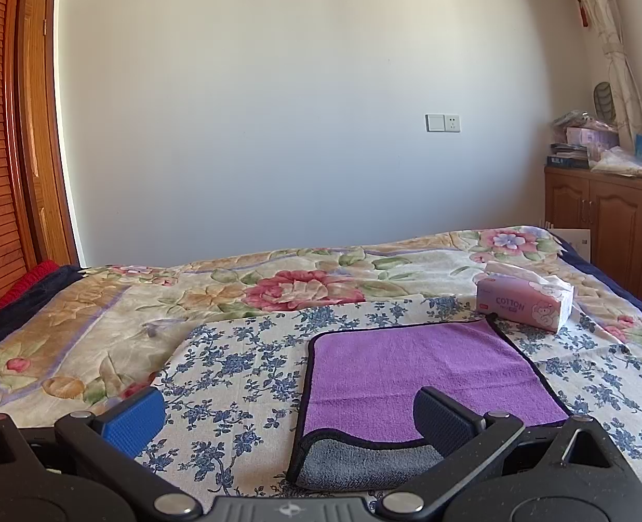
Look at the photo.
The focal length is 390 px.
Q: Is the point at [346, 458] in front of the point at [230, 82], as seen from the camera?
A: yes
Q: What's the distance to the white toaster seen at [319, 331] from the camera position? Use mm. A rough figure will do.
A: No white toaster in view, so I can't say.
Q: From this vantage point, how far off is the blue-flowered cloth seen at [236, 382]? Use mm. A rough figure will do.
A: about 475 millimeters
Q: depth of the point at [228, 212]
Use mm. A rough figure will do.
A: about 1864 millimeters
